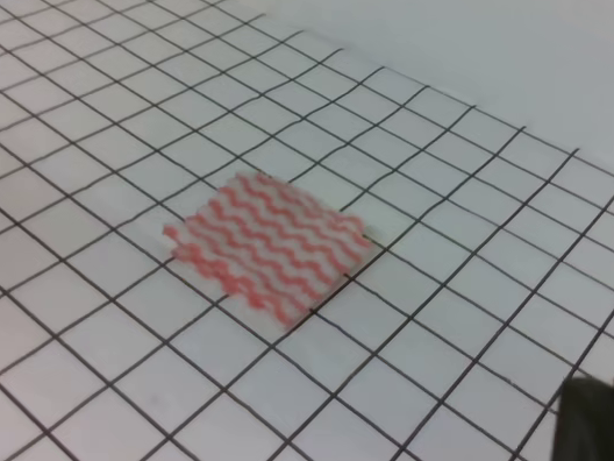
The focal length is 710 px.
Q: Which of the two, pixel (444, 425) or pixel (191, 125), is further from the camera?
A: pixel (191, 125)
Q: How far does the camera sit from pixel (511, 188)?
A: about 559 millimetres
Q: Is pixel (126, 359) in excess of 300 millimetres from the lens? (yes/no)
A: yes
Q: Which one is deeper in the image, pixel (408, 248) or pixel (537, 437)?
A: pixel (408, 248)
